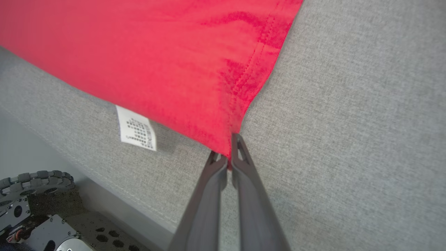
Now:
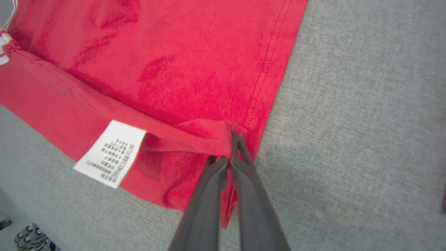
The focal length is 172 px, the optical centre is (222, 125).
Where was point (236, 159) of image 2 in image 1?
on the gripper
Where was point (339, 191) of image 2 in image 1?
[380, 9]
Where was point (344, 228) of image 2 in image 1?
[391, 35]
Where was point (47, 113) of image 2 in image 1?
out of view
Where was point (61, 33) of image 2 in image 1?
out of view
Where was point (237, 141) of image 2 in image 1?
on the gripper
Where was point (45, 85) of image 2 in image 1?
out of view
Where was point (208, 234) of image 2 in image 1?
on the gripper
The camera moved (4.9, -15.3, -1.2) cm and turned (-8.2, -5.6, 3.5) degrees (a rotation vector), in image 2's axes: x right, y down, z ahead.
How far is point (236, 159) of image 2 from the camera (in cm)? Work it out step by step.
Match in image 1: it moves with the camera, so can't triangulate
Depth: about 7.9 cm
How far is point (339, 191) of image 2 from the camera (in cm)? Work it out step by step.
Match in image 1: (380, 9)
Lens distortion: too large to triangulate
Depth: about 10.8 cm
